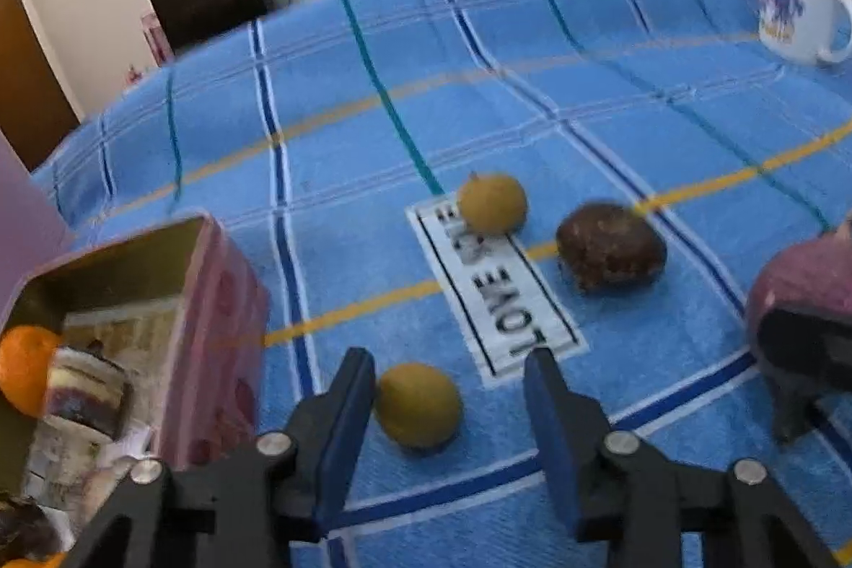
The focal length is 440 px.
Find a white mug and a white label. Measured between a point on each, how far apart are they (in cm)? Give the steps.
White mug: at (784, 1), depth ≈ 24.8 cm
White label: at (503, 304), depth ≈ 16.1 cm
Difference in the image plane ≈ 35.1 cm
Depth difference = 24.8 - 16.1 = 8.7 cm
Distance = √(difference in the image plane² + depth difference²) = √(35.1² + 8.7²) = 36.2 cm
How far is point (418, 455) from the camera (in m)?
0.126
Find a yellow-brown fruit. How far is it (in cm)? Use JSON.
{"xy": [419, 402], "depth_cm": 12.0}
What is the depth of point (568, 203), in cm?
18.9
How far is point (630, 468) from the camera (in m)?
0.067
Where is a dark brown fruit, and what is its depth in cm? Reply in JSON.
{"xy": [607, 245], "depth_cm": 14.0}
